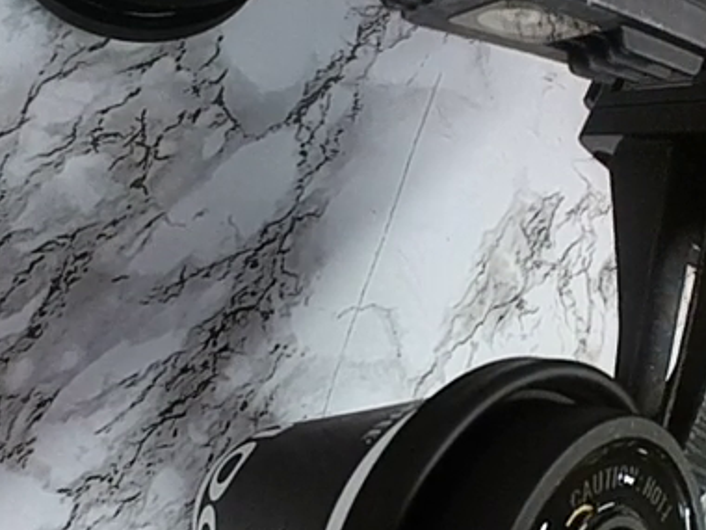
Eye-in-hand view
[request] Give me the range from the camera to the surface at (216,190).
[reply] 19.8 cm
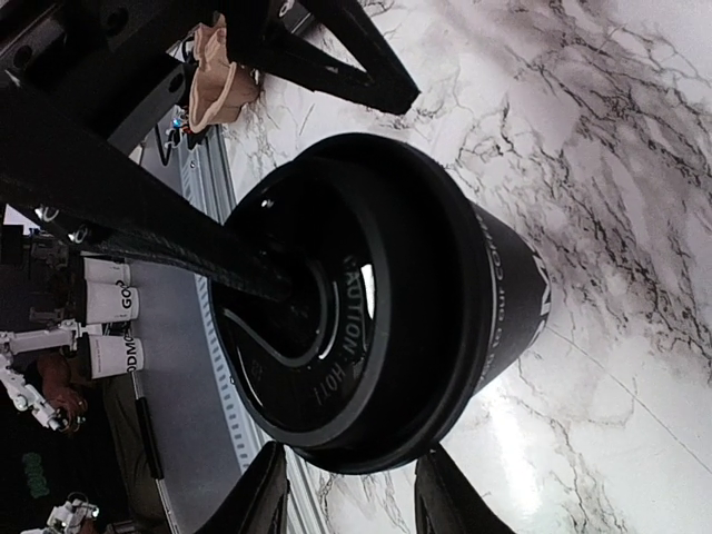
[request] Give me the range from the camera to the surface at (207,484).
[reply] 42.6 cm
